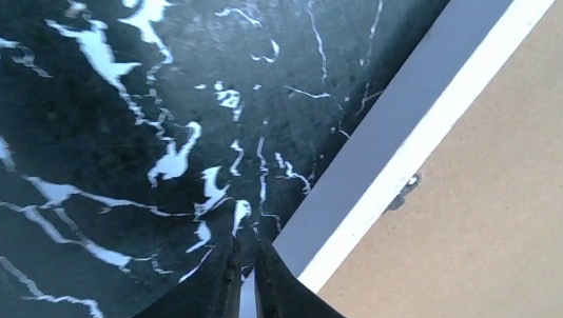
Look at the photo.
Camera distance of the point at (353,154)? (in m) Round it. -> Maybe 0.16 meters.
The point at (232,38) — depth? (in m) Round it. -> I'd estimate 0.13 meters.
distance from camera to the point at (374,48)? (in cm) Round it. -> Looks like 15 centimeters.
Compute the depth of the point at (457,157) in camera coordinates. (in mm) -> Looks like 186 millimeters.
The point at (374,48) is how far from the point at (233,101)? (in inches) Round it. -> About 2 inches apart.
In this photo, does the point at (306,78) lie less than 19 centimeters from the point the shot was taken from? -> Yes
